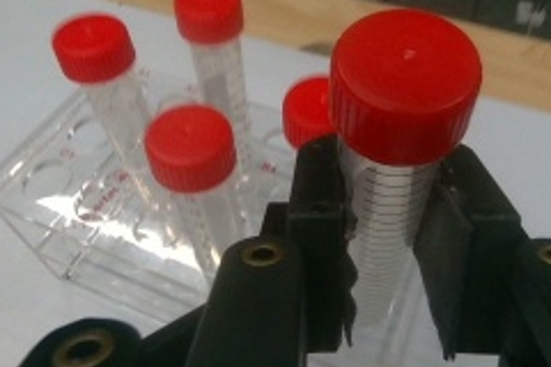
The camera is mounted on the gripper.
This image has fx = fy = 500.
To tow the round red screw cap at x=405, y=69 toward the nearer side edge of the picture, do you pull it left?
No
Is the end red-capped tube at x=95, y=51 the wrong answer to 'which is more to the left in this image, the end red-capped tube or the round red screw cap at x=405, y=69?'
No
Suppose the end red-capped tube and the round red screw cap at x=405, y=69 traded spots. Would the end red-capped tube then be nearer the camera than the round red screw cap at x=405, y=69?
Yes
